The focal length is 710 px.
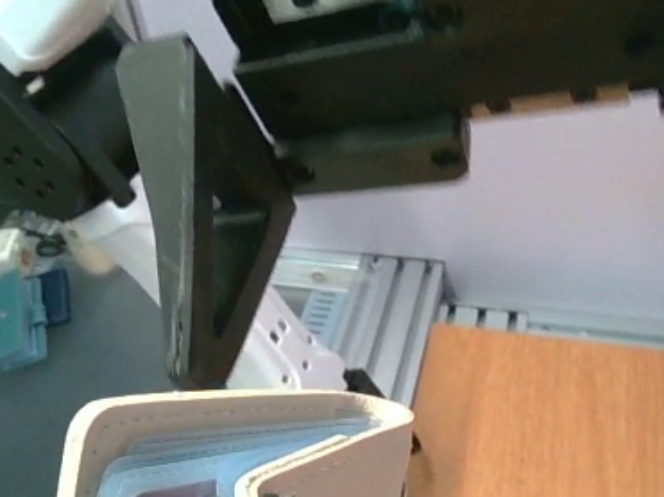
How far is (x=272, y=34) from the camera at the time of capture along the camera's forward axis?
0.584 ft

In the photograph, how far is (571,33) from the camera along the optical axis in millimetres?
157

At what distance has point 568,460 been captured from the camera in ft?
1.924

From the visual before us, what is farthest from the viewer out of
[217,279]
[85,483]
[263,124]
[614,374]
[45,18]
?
[614,374]

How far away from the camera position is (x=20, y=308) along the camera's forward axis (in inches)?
28.06

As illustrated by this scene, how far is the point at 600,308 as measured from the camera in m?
0.768

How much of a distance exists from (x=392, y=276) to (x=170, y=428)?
678 millimetres

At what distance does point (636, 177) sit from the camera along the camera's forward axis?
0.665 meters

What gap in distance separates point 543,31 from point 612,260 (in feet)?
2.024

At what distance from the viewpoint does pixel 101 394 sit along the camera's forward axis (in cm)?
67.1

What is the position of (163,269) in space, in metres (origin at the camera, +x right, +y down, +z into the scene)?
(-0.036, 0.004, 0.148)

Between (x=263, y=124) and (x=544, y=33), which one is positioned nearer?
(x=544, y=33)

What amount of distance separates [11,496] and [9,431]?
7.5 cm

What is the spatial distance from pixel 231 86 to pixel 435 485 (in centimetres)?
48.1

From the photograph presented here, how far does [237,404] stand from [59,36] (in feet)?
0.837

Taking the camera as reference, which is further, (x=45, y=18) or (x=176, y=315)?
(x=45, y=18)

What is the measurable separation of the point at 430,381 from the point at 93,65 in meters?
0.429

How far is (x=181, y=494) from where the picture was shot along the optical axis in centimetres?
9.6

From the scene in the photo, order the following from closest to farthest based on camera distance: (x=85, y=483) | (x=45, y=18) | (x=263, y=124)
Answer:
(x=85, y=483), (x=263, y=124), (x=45, y=18)

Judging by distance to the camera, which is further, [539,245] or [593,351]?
[539,245]

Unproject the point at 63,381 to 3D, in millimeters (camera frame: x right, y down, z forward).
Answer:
(-275, 137, 688)

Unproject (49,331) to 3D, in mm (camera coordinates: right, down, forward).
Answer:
(-313, 92, 745)

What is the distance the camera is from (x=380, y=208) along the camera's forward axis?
762mm
